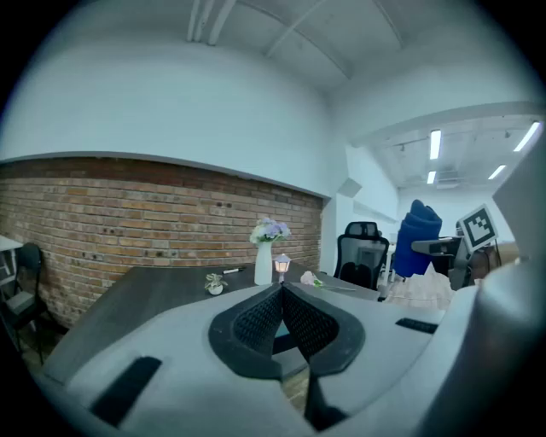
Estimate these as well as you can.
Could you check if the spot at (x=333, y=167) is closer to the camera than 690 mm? nope
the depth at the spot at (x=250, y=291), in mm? 91 mm
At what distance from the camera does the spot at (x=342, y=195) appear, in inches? 55.0 in
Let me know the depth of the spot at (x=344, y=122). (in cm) 131.2 cm
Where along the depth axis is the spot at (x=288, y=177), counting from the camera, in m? 1.033 m
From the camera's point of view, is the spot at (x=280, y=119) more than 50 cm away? yep
